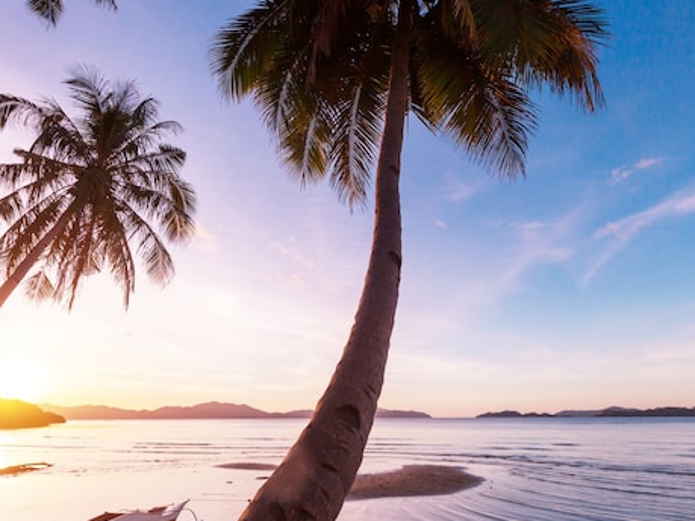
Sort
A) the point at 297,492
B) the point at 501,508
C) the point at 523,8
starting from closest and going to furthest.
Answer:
the point at 297,492
the point at 523,8
the point at 501,508

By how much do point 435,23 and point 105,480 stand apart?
93.9 feet

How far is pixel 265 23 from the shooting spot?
28.3 feet

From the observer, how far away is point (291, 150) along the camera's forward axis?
10710 millimetres

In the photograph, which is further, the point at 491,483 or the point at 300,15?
the point at 491,483

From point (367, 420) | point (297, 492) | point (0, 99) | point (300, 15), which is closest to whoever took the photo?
point (297, 492)

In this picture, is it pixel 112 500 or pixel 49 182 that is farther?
pixel 112 500

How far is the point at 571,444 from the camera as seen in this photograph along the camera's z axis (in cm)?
6227

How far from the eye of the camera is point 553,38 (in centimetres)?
732

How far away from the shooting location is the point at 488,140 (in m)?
9.19

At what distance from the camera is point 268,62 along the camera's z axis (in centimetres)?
915

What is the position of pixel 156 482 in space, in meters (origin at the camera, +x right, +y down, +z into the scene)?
(-10.23, 11.86, 27.85)

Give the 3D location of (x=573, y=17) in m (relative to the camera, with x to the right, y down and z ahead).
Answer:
(3.31, -3.59, 7.94)

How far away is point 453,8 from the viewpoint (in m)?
7.43

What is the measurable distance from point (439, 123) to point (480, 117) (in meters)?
1.17

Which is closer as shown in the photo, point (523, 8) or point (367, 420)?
point (367, 420)

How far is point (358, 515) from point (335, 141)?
46.4 ft

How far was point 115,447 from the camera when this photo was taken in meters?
56.0

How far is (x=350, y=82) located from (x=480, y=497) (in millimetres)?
20188

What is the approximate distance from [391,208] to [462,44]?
368 cm

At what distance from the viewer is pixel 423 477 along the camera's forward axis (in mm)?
29271

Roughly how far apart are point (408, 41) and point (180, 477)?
95.8 feet

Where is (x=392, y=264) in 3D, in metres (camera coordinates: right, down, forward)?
(0.46, 0.04, 5.46)
